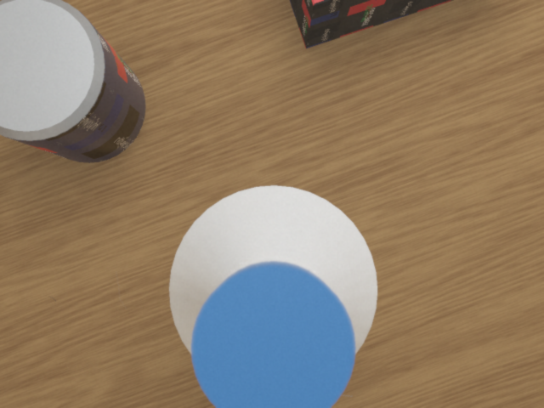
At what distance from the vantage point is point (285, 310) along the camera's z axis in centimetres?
11.5

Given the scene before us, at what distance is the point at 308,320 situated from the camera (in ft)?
0.378

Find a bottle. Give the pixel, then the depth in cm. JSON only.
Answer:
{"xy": [273, 308], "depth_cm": 11.5}

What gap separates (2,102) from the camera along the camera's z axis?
31.0cm

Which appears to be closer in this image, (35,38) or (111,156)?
(35,38)

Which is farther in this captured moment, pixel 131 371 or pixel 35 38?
pixel 131 371

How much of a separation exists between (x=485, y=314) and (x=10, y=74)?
0.319m

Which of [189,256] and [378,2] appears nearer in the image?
[189,256]

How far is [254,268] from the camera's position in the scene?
0.379 feet

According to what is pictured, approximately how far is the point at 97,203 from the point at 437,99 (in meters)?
0.236

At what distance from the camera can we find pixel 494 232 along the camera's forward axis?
16.39 inches

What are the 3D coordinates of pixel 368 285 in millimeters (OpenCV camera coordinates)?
(34, 28, 219)

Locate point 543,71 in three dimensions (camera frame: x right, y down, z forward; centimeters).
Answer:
(18.1, -8.8, 42.1)

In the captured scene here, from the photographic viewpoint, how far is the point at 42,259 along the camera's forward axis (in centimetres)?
41.6

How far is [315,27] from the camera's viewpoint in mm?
381

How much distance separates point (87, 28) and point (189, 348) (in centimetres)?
17.5

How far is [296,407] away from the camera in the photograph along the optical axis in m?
0.114

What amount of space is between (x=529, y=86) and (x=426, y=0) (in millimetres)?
91
